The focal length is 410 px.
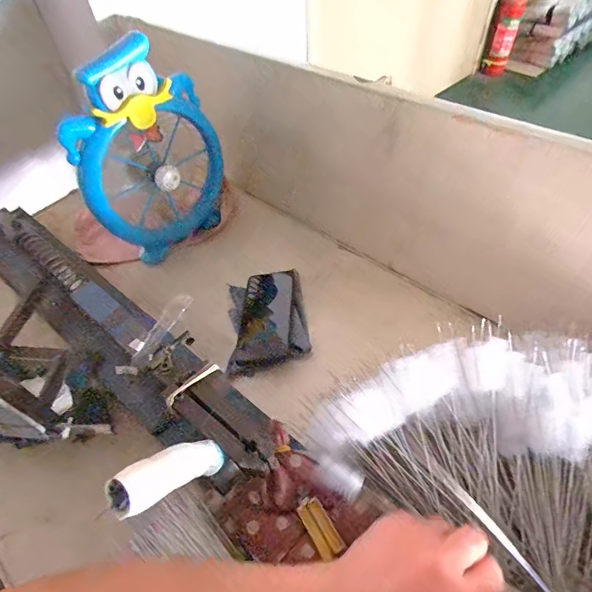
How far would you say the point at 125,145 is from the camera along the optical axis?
58.4 cm

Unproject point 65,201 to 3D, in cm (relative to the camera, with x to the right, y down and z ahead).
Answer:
(-48.1, -19.8, 85.5)

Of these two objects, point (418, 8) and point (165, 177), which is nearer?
point (165, 177)

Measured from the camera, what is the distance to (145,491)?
0.803ft

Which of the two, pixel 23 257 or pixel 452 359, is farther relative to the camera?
pixel 23 257

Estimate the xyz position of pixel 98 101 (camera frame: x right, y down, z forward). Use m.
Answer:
(-0.246, -0.242, 0.510)

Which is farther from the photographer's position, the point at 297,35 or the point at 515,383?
the point at 297,35

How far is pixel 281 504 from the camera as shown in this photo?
1.309 ft

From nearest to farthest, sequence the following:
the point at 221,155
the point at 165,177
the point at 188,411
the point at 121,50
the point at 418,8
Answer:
the point at 188,411
the point at 121,50
the point at 165,177
the point at 221,155
the point at 418,8

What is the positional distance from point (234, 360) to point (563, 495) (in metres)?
0.388

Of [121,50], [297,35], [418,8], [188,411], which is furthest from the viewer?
[418,8]

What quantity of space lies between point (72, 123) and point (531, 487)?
652 mm

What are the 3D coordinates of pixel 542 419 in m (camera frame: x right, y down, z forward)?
(0.223, 0.112, 0.370)

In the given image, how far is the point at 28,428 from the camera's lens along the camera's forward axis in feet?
1.410

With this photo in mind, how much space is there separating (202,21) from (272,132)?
0.730m

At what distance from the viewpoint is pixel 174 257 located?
2.388 feet

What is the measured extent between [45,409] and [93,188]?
0.315 metres

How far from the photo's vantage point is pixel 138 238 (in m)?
0.690

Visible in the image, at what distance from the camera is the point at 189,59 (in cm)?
58.4

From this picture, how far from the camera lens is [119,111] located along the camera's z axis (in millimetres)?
541

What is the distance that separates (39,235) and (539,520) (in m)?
0.821

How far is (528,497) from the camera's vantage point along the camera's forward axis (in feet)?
1.264

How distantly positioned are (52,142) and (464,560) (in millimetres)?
1218
